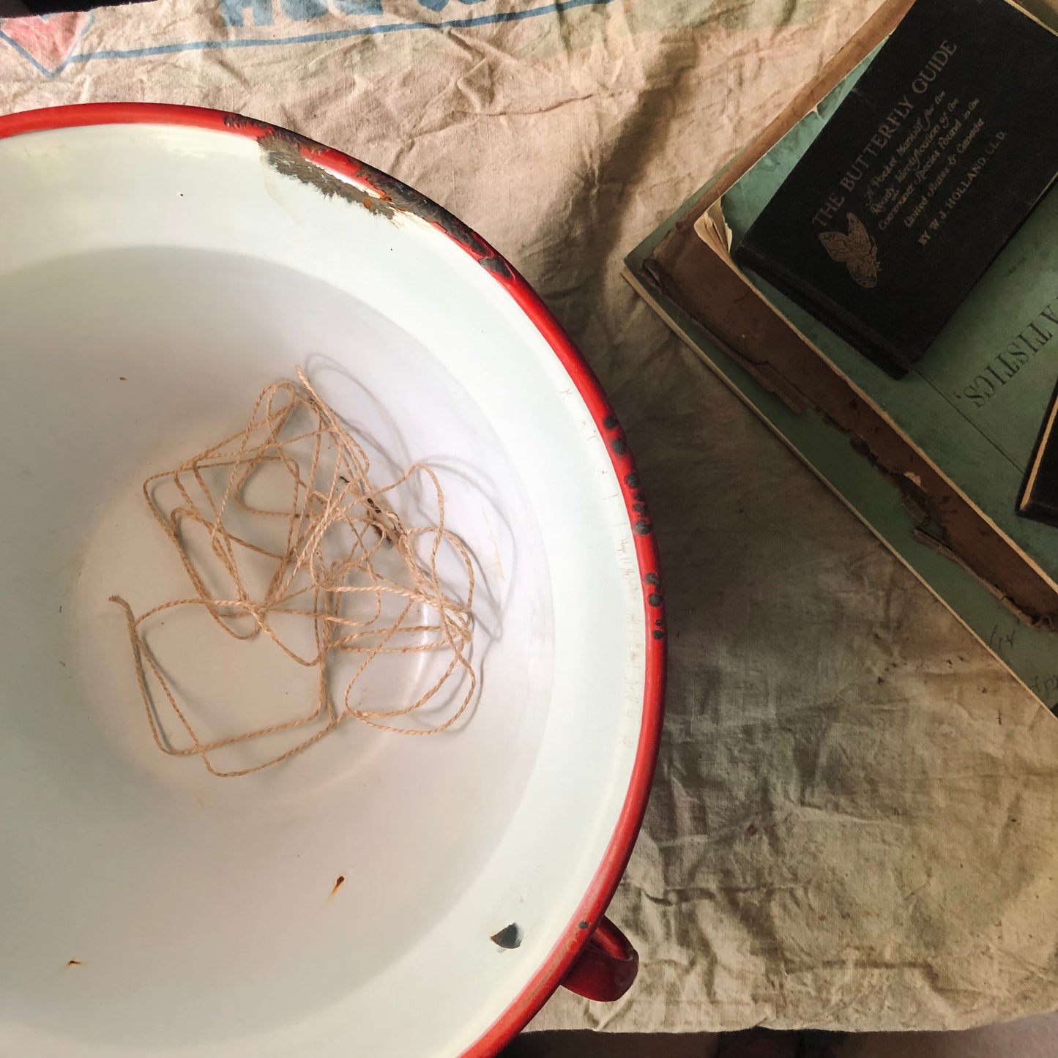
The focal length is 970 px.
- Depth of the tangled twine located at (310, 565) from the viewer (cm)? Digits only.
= 47.7
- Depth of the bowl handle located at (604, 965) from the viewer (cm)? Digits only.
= 35.7
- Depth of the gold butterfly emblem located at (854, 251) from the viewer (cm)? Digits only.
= 40.0
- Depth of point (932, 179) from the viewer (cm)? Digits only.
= 39.8
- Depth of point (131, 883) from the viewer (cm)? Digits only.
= 44.1
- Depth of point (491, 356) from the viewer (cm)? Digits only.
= 35.9
